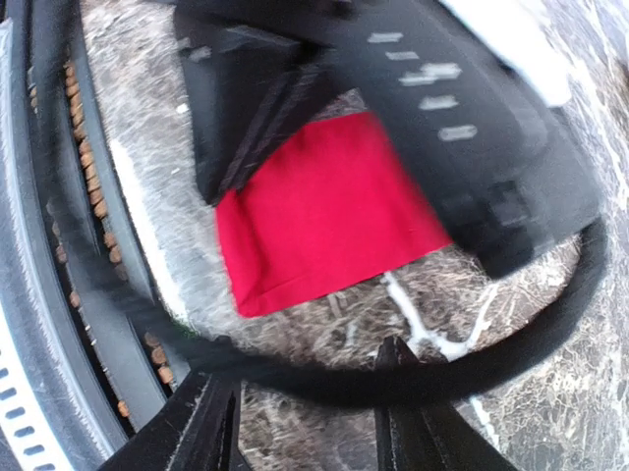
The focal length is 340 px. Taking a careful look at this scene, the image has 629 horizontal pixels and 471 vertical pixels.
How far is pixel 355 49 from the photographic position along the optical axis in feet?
0.16

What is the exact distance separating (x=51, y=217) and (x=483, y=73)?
0.18 m

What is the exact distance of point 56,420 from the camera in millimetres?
116

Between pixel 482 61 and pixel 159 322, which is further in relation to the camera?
pixel 159 322

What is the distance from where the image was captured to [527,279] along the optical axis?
161mm

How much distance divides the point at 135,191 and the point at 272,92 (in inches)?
3.57

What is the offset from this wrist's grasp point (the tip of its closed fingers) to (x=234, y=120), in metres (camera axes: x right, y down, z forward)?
(-0.022, -0.065, 0.016)

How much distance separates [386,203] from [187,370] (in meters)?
0.12

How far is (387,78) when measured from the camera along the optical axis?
4.6 centimetres

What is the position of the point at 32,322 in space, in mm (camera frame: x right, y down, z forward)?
(-132, 42, 123)

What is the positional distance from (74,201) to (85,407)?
0.329 ft

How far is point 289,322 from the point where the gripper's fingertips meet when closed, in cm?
6.4

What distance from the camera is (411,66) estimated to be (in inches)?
1.70

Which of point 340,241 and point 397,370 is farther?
point 340,241

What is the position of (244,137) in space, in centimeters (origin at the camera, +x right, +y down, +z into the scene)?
(-2.0, -3.2, 10.6)

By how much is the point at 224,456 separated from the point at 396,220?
0.406ft

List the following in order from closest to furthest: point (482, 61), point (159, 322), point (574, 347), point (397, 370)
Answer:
point (482, 61) → point (397, 370) → point (159, 322) → point (574, 347)

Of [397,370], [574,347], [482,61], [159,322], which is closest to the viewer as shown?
[482,61]

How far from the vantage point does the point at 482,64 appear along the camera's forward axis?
3.7cm

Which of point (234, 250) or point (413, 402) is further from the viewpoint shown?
point (234, 250)

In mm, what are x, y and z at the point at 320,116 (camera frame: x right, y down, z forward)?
(8, -60, 161)

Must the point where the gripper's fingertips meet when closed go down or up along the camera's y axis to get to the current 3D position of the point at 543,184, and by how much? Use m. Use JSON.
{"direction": "up", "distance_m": 0.036}

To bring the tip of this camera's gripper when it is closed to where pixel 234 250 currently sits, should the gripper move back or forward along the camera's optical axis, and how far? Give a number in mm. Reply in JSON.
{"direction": "forward", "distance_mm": 59}

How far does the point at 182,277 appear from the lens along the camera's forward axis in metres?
0.14

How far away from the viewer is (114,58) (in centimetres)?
15.4

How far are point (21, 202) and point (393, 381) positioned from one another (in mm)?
187

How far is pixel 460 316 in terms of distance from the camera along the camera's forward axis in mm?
153
